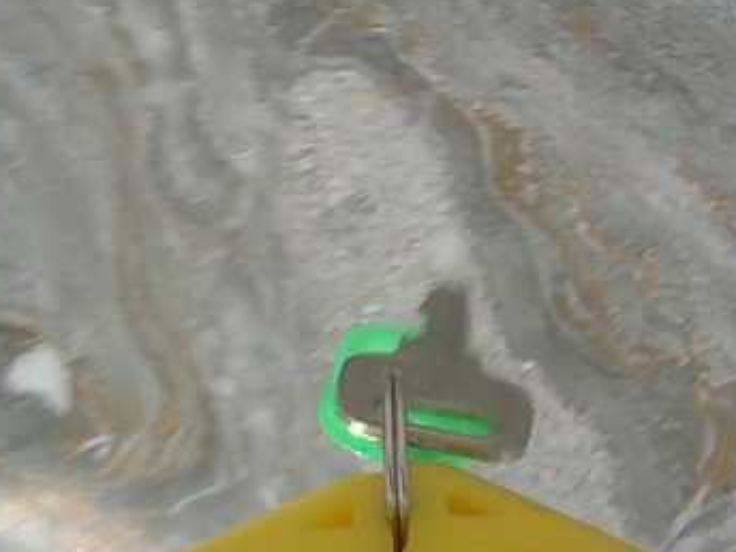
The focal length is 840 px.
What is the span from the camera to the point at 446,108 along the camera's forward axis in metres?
0.235

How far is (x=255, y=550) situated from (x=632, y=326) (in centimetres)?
17.9

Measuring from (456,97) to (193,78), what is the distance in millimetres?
78

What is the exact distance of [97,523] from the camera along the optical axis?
0.847 feet

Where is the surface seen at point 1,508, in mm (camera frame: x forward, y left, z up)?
(262, 111, -70)

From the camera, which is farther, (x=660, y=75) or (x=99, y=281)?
(x=99, y=281)

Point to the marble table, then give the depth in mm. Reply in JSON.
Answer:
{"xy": [24, 3], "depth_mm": 248}

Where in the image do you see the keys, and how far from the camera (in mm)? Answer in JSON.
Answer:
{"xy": [448, 384], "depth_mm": 241}

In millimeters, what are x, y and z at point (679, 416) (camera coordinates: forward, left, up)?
(234, -87, -39)

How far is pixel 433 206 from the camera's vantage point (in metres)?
0.238

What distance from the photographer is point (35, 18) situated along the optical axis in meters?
0.248

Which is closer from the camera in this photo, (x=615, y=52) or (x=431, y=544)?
(x=431, y=544)

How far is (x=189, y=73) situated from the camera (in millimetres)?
244

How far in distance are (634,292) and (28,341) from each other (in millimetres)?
179

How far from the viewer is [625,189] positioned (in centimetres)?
23.1

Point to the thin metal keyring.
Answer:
(396, 454)

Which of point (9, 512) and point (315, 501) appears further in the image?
point (9, 512)

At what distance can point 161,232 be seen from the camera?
0.248 metres

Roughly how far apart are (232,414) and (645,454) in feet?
0.388

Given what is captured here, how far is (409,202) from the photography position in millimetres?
239
